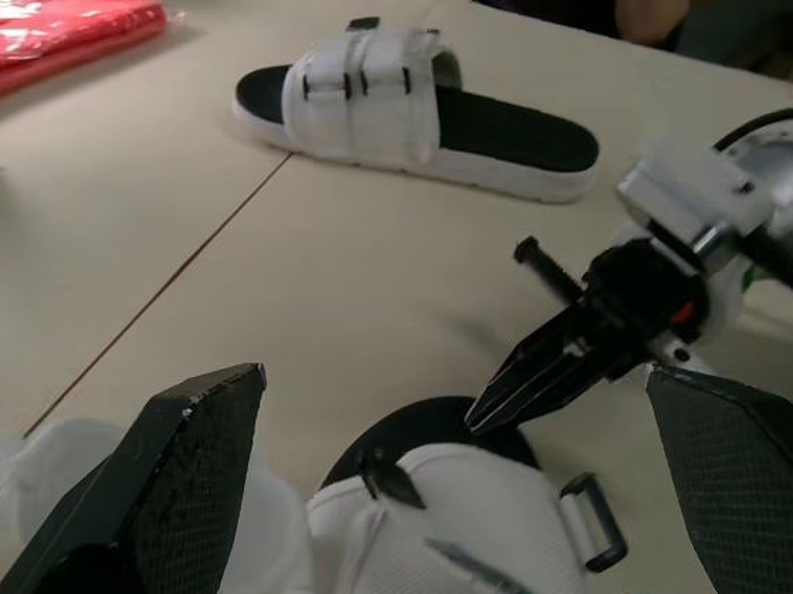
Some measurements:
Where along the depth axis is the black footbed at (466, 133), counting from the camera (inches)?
Roughly 13.8 inches.
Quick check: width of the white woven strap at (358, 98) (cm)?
I'd estimate 9.3 centimetres.
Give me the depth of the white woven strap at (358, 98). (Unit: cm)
Roughly 32.7 centimetres from the viewpoint.
